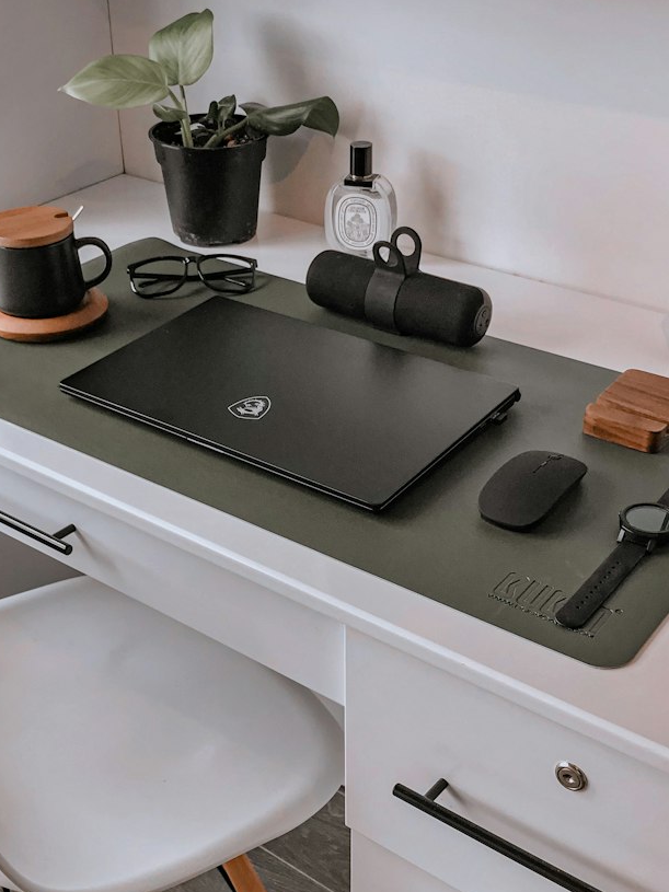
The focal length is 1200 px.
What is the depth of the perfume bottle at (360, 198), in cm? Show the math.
Edge pixels: (366, 140), (356, 255)
Physical size ≈ 13.7 cm
Size in pixels = √((366 − 356)² + (255 − 140)²) = 115 px
Depth = focal length × physical size ÷ size in pixels = 1200 × 13.7 ÷ 115 = 143.0 cm
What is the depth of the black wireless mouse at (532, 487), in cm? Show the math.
Edge pixels: (560, 454), (493, 525)
Physical size ≈ 8.3 cm
Size in pixels = √((560 − 493)² + (525 − 454)²) = 98 px
Depth = focal length × physical size ÷ size in pixels = 1200 × 8.3 ÷ 98 = 101.6 cm
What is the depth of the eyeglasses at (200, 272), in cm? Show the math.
Edge pixels: (127, 277), (257, 272)
Physical size ≈ 15.6 cm
Size in pixels = √((257 − 127)² + (277 − 272)²) = 130 px
Depth = focal length × physical size ÷ size in pixels = 1200 × 15.6 ÷ 130 = 144.0 cm
